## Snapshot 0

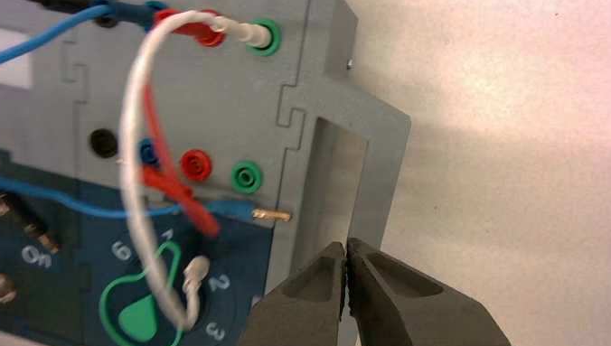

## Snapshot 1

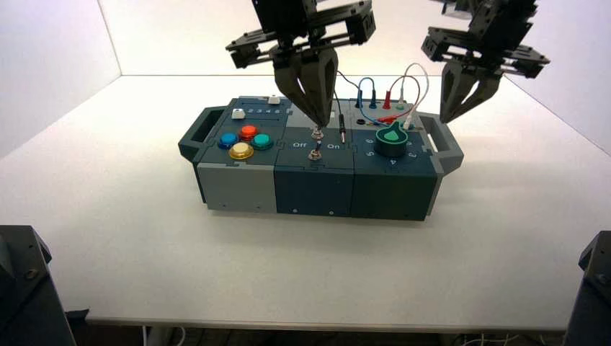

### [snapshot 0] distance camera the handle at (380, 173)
roughly 15.6 centimetres

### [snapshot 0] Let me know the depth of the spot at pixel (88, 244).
roughly 20.0 centimetres

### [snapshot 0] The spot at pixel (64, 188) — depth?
roughly 19.4 centimetres

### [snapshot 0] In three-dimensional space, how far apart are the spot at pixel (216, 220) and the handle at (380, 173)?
roughly 7.8 centimetres

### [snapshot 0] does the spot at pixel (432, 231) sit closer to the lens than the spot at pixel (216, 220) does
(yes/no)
no

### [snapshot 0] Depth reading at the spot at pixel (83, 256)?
roughly 20.3 centimetres

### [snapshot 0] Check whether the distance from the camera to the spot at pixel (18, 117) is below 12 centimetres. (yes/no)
no

